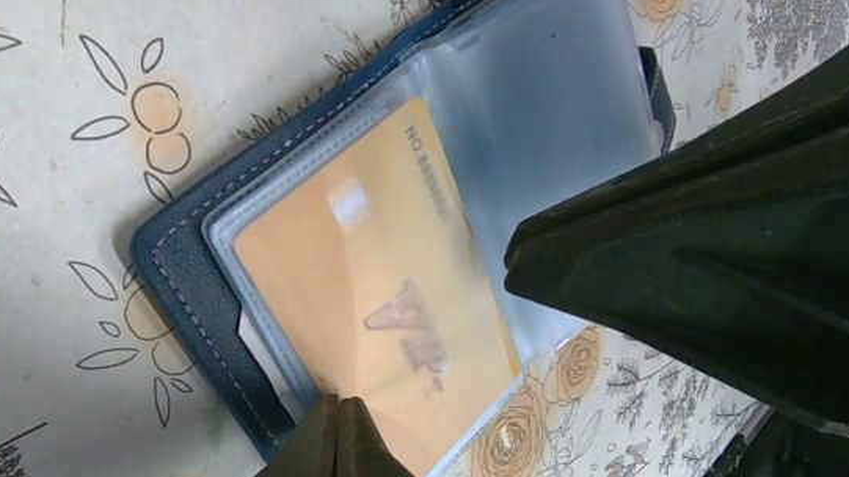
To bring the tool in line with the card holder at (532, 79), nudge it right.
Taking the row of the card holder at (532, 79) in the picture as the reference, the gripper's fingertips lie below it.
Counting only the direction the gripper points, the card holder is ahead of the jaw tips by 71 mm.
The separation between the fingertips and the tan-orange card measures 33 mm.
